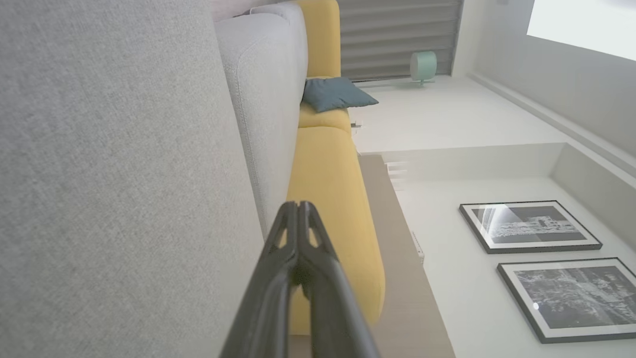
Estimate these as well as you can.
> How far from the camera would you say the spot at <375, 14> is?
about 342 cm
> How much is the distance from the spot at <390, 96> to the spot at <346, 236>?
about 261 cm
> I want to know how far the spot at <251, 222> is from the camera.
about 46 cm
